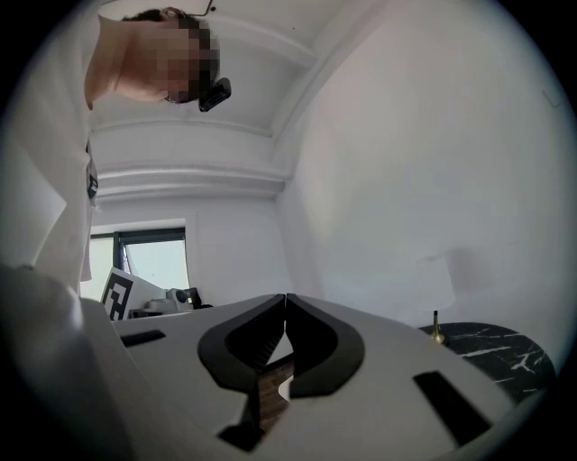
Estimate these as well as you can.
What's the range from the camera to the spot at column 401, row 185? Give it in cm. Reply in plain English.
The z-distance from the camera to the spot at column 401, row 185 is 54.5 cm.
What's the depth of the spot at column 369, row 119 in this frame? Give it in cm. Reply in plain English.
The picture puts the spot at column 369, row 119 at a depth of 60.6 cm.
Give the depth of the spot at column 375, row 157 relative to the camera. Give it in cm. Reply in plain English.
The camera sees the spot at column 375, row 157 at a depth of 63.4 cm.
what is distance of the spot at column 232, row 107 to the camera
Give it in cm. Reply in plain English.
The spot at column 232, row 107 appears at a camera distance of 139.1 cm.
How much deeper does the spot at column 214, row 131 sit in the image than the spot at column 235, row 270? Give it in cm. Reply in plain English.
From the viewpoint, the spot at column 214, row 131 is farther than the spot at column 235, row 270 by approximately 19.8 cm.
